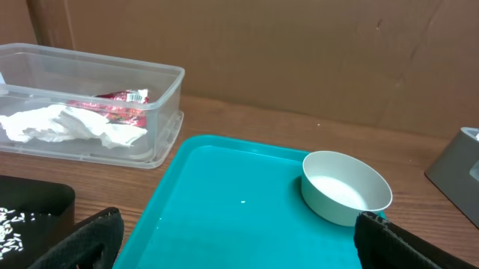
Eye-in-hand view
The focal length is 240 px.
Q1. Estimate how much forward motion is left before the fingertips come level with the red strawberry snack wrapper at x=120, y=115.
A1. Around 0.23 m forward.

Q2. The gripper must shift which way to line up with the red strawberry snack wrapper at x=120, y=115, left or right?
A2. Left, as far as I can tell.

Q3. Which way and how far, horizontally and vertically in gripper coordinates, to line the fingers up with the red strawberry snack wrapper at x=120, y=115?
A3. Move 0.16 m left and 0.05 m down.

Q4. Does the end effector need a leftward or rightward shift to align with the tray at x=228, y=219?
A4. Left, as far as I can tell.

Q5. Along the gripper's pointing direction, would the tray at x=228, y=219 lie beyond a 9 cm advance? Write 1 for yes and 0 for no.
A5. 1

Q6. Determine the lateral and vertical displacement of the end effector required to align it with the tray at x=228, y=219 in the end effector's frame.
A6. The gripper should go 0.01 m left and 0.15 m down.

